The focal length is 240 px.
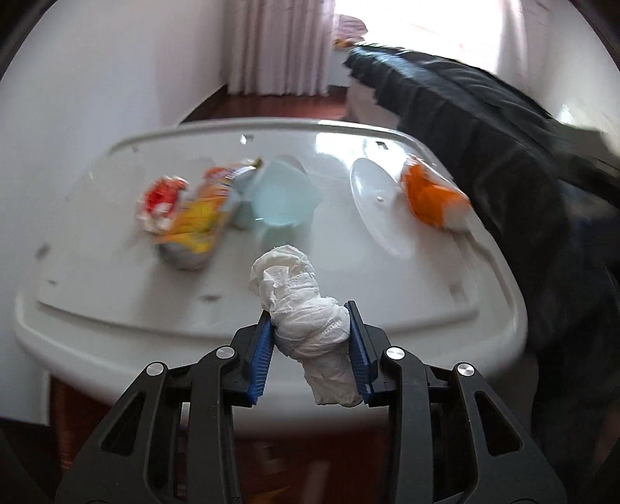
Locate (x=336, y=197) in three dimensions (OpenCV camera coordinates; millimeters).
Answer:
(28, -63, 269)

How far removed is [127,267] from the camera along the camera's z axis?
7.09 inches

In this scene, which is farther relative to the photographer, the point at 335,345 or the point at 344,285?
the point at 344,285

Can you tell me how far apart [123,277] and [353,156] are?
13.26 inches

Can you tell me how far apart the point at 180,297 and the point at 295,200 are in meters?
0.13

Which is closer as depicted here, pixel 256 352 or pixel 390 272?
pixel 256 352

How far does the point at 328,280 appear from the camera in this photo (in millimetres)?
198

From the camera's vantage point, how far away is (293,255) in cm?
12.6

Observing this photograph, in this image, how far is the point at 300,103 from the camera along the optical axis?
155.8 cm

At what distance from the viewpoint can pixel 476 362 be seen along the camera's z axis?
151 mm

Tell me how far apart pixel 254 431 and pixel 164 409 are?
98mm

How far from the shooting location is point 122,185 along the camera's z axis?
0.25 meters

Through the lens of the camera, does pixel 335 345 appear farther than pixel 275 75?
No

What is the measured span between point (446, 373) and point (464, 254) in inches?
8.44

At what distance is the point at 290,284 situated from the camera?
0.12 meters

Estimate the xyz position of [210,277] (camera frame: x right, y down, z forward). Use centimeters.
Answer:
(-8.5, 2.1, 18.7)

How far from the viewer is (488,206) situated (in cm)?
27.0

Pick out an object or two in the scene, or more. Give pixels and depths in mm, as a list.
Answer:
- white desk (116,310): 151 mm
